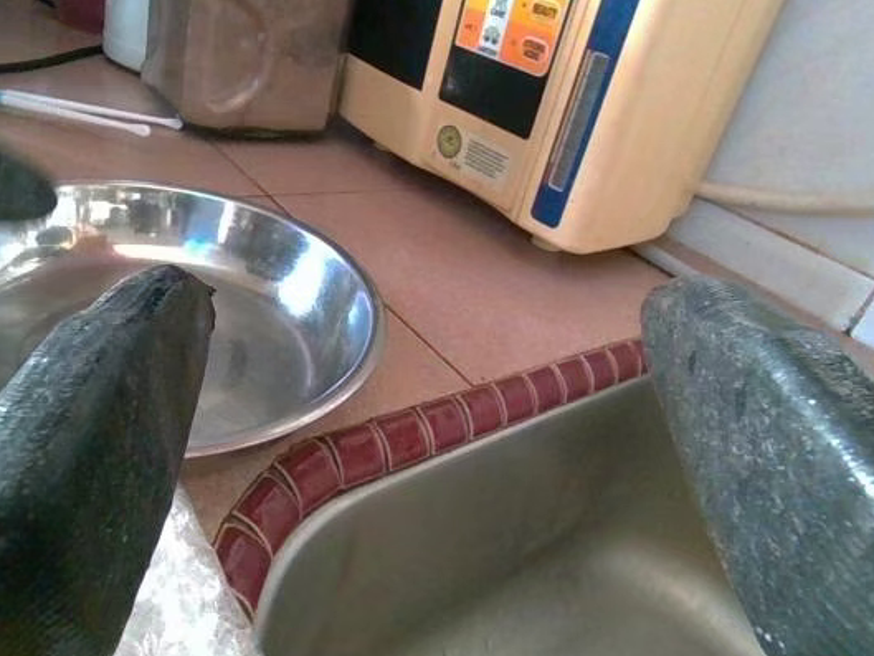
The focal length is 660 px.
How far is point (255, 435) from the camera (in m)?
0.170
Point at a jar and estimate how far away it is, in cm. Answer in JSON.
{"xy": [251, 14], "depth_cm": 39.2}
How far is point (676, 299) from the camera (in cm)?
9.0
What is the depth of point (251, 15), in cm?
39.2
